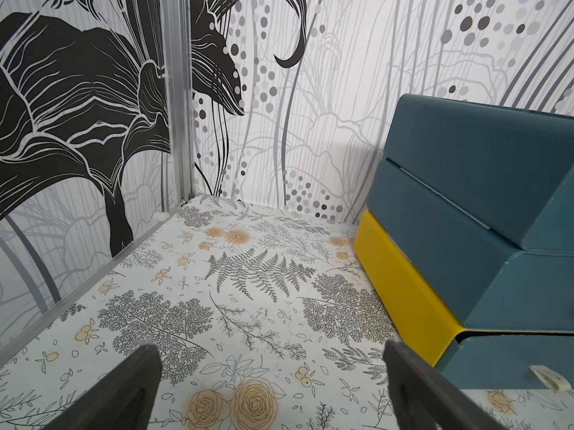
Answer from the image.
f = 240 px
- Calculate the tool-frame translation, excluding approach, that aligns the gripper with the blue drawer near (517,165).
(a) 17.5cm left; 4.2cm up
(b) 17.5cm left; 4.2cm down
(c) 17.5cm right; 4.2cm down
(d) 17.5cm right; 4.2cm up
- (d)
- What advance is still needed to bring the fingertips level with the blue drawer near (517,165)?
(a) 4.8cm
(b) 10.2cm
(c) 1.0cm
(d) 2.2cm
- (b)
